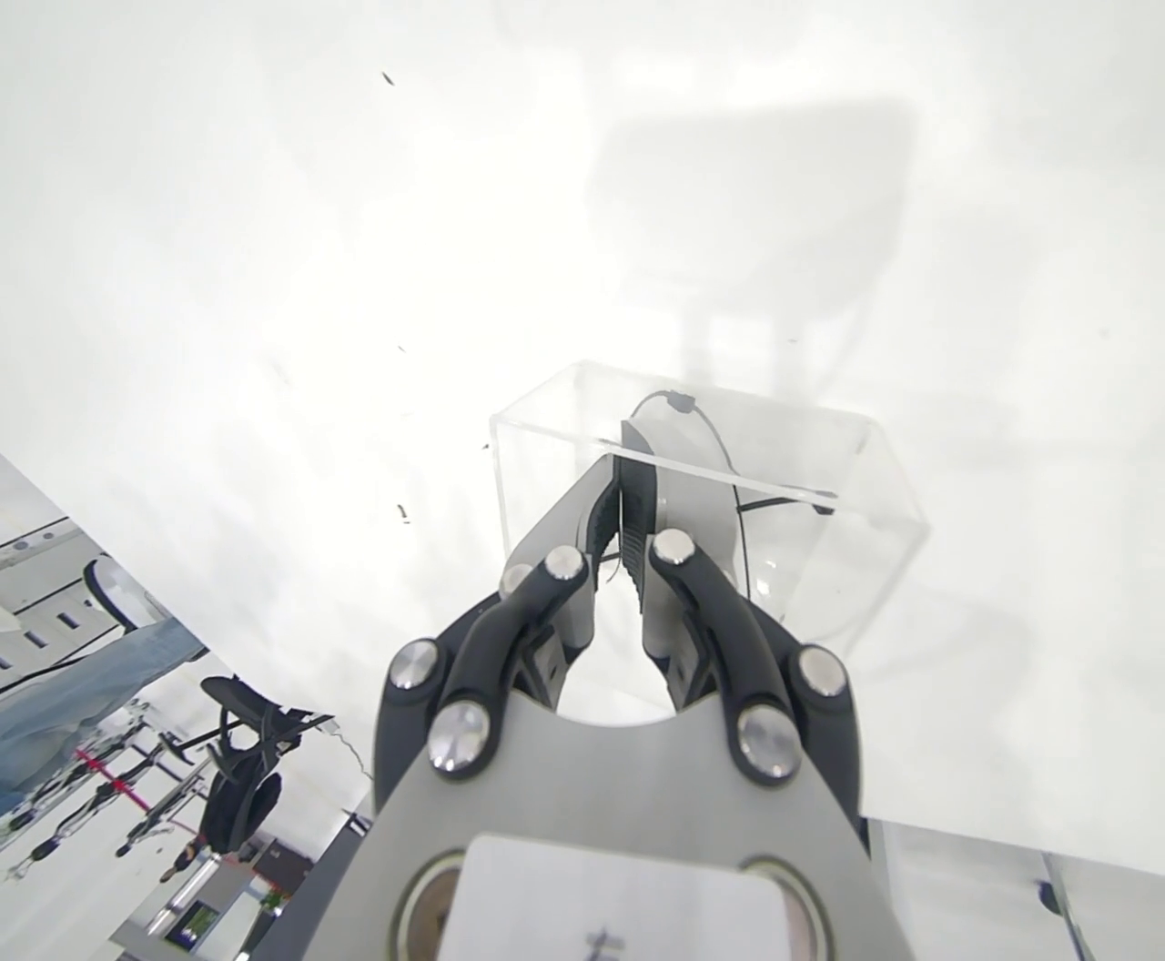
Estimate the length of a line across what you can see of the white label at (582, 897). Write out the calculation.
True size ≈ 3.5 cm
Edges: (455, 897), (782, 897)
Apparent size = 782 − 455 = 327 px
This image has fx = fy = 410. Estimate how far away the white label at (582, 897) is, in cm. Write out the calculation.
Depth = focal length × true size ÷ apparent size = 410 × 3.5 ÷ 327 = 4.4 cm
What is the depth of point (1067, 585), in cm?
10.8
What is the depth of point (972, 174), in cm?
7.8
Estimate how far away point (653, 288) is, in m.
0.109
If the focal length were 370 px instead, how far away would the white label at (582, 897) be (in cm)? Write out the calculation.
Depth = focal length × true size ÷ apparent size = 370 × 3.5 ÷ 327 = 4.0 cm
